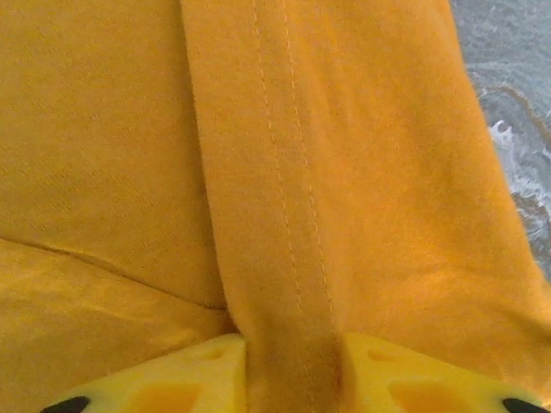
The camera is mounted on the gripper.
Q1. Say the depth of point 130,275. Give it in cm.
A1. ~9.0 cm

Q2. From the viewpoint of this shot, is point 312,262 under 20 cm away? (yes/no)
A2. Yes

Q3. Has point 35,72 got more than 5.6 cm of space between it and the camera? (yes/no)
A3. Yes

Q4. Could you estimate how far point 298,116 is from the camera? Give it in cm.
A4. ~9.0 cm

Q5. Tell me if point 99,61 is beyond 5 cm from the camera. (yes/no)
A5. Yes

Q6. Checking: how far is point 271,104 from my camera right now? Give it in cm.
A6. ~8.8 cm

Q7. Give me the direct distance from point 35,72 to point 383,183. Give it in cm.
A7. ~7.5 cm

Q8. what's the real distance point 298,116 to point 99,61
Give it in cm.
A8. ~4.0 cm

